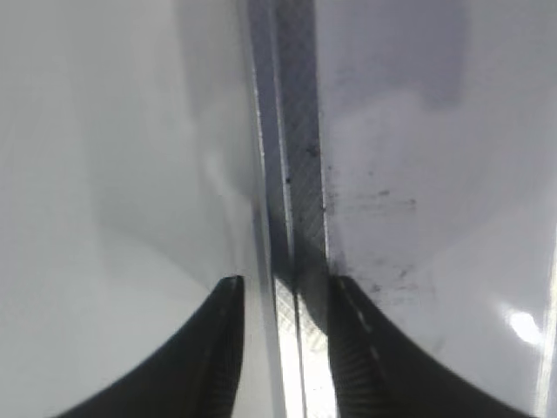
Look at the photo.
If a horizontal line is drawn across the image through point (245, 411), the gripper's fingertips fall above it.
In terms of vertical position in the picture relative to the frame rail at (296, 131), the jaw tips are further down.
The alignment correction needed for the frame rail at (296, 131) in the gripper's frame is 2 mm right and 52 mm up.
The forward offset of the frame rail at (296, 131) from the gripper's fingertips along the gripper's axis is 6 mm.
